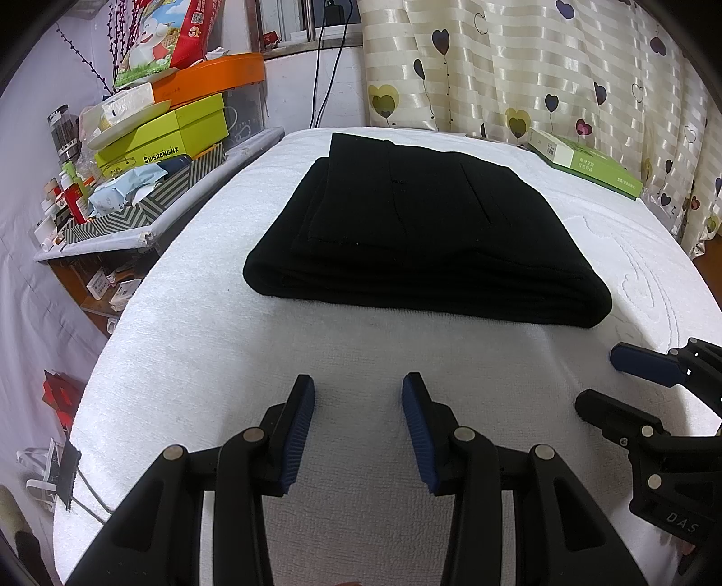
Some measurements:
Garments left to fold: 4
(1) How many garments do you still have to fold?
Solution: 4 garments
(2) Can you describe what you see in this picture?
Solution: A folded black garment lies on a white-covered table in front of an open black gripper, with part of another gripper at the right, a cluttered side surface at the left and a heart-patterned curtain behind.
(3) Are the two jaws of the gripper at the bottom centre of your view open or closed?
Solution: The gripper is open, with a clear gap between its two jaws.
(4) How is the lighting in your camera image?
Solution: The scene is brightly lit, and the white tabletop looks quite pale.
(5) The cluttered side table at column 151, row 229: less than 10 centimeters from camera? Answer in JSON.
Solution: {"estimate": false}
